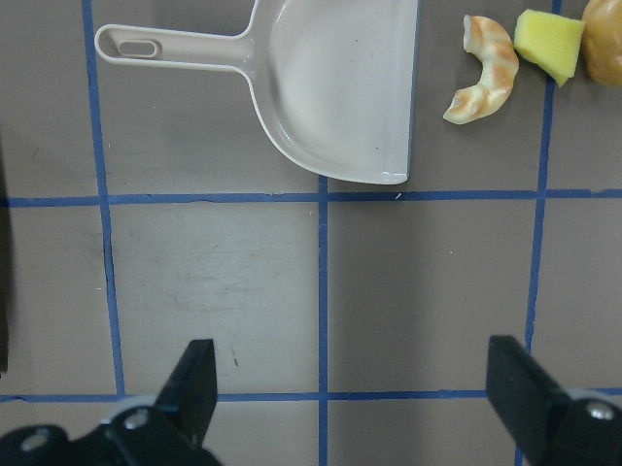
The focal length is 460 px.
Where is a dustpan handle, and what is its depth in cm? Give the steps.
Position in the image: (134, 46)
Opposite edges: (95, 43), (253, 53)
Apparent size = √((253 − 95)² + (53 − 43)²) = 158 px
Real size ≈ 14.2 cm
Distance = focal length × real size ÷ apparent size = 460 × 14.2 ÷ 158 = 41.3 cm
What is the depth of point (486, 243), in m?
0.51
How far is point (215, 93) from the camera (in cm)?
47.7
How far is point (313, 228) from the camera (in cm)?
50.3
